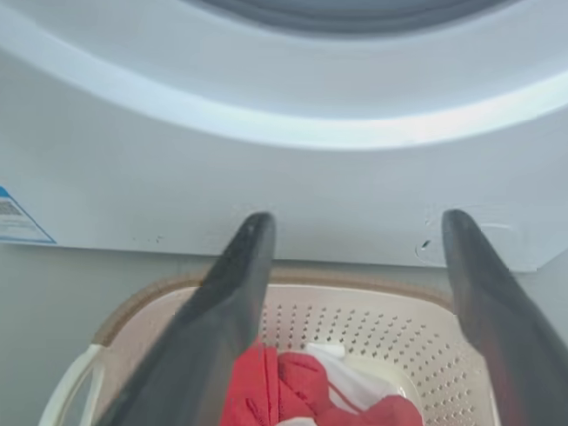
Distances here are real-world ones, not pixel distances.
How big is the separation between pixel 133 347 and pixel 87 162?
0.470ft

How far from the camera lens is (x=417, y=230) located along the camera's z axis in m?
0.41

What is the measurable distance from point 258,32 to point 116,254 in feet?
1.11

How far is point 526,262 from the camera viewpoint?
44.6cm

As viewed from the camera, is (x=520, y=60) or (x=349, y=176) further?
(x=349, y=176)

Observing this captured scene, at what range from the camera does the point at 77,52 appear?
0.28 metres

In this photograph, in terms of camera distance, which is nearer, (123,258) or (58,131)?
(58,131)

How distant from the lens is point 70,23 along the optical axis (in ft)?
0.88

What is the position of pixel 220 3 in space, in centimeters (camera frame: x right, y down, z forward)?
(-3.5, -11.7, 24.6)

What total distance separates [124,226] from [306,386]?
0.23m

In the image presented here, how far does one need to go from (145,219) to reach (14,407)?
20.8cm

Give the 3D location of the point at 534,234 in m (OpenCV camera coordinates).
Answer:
(0.249, 0.022, 0.394)

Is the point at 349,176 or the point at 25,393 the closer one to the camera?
the point at 349,176

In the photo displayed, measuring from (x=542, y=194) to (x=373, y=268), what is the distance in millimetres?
217

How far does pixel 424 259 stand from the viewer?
18.20 inches

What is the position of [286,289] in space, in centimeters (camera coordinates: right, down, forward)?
(0.3, 6.2, 35.4)

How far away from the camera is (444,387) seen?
372 millimetres

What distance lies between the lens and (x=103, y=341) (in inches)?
12.70

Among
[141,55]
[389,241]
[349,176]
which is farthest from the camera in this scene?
[389,241]

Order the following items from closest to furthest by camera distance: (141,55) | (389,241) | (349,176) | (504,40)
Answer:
(504,40)
(141,55)
(349,176)
(389,241)

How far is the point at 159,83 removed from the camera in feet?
0.98

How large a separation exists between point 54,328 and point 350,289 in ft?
1.02

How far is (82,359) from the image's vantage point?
31.0 cm
